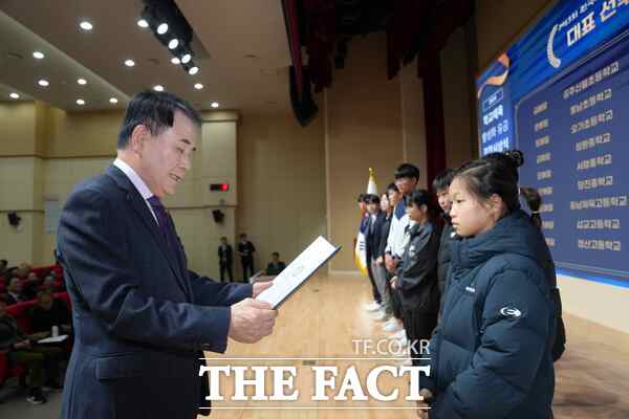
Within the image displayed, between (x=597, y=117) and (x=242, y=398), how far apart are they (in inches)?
137

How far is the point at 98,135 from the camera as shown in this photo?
11469 millimetres

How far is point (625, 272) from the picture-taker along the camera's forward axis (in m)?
3.21

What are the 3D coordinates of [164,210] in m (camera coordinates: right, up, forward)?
(-0.39, 0.00, 1.08)

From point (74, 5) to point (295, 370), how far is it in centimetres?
545

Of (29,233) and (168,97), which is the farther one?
(29,233)

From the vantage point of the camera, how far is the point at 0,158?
35.9ft

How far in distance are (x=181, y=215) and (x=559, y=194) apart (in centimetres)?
927

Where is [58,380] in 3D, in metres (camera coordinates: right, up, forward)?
(-2.13, -1.43, 3.49)

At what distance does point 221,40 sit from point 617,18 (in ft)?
16.5

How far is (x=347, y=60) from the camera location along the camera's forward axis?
9570mm

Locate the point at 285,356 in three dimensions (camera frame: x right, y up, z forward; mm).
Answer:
(-239, -1220, 3469)

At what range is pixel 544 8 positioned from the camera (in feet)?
13.5

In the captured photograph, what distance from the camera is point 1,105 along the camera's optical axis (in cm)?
1100

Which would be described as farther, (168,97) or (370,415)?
(370,415)

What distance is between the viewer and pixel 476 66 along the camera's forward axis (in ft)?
24.6

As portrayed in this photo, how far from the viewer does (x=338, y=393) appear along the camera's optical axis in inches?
106

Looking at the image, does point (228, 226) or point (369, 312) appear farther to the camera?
point (228, 226)

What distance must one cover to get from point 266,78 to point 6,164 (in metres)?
7.75

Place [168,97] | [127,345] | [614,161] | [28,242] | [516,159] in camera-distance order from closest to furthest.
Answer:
1. [127,345]
2. [168,97]
3. [516,159]
4. [614,161]
5. [28,242]

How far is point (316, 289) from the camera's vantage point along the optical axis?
7.54 metres

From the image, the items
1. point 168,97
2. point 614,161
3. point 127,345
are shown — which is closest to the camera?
point 127,345

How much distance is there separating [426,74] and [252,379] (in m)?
6.50
